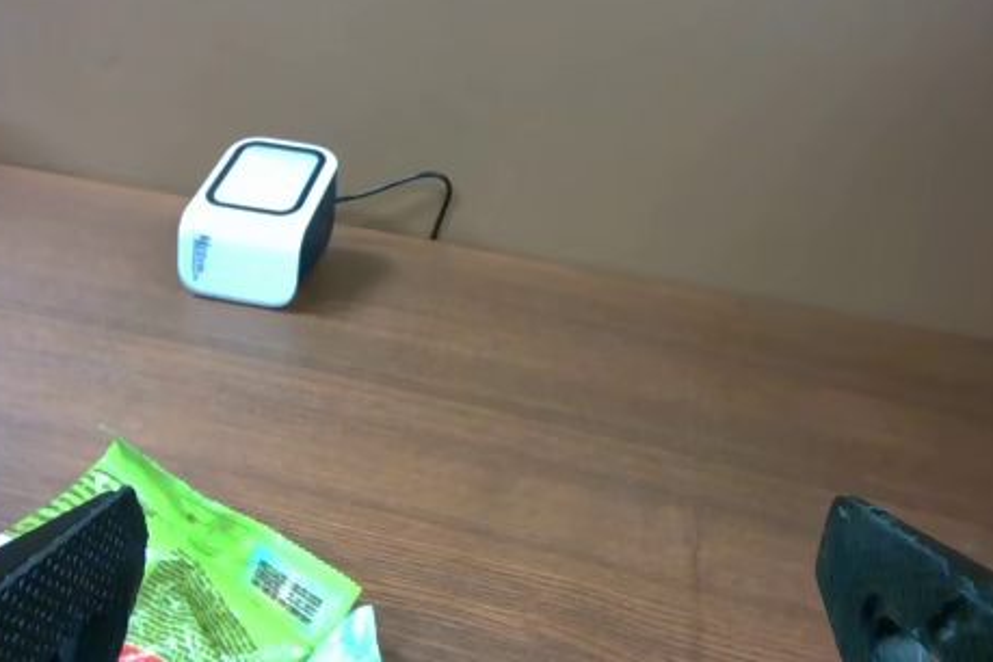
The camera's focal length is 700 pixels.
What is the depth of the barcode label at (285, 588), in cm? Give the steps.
True span ≈ 3.1 cm
Edges: (255, 566), (320, 614)
Span in pixels = √((320 - 255)² + (614 - 566)²) = 81 px
Depth = focal length · true span / span in pixels = 700 · 3.1 / 81 = 26.8 cm
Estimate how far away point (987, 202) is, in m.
0.552
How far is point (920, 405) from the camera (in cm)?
48.7
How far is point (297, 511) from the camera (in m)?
0.334
